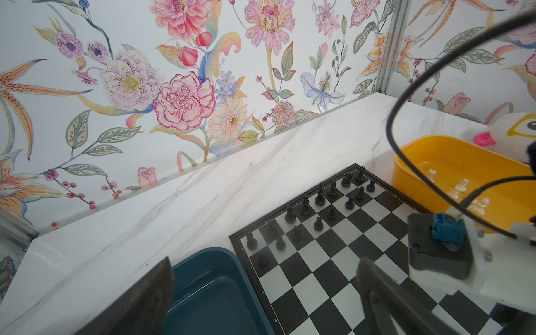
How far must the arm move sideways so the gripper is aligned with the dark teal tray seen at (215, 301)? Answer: 0.07 m to the left
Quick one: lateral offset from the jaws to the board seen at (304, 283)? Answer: 0.06 m to the right
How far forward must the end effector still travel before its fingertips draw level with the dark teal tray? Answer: 0.10 m
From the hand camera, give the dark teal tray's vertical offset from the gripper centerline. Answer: 0.21 m down
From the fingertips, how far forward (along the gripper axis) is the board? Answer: 0.11 m
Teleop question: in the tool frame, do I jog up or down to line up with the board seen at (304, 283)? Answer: down
